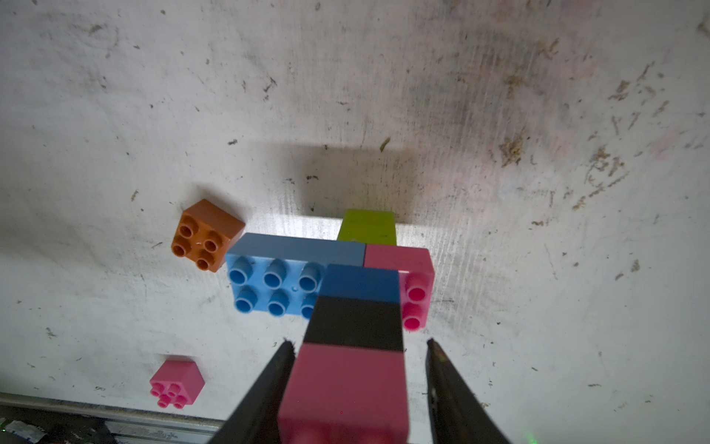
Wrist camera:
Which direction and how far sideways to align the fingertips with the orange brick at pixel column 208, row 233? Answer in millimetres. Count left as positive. +97
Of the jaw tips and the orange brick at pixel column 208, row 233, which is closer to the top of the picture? the orange brick at pixel column 208, row 233
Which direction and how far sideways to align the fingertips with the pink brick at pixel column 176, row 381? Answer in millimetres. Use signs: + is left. +163
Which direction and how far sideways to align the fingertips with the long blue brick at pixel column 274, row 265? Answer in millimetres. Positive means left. +41
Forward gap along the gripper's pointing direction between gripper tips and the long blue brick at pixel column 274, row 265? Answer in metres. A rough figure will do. 0.03
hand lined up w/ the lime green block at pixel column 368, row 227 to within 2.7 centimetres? yes
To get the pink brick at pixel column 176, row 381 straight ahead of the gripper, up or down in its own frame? down
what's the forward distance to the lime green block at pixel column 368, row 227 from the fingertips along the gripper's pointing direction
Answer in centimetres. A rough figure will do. 7
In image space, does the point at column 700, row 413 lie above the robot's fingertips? no
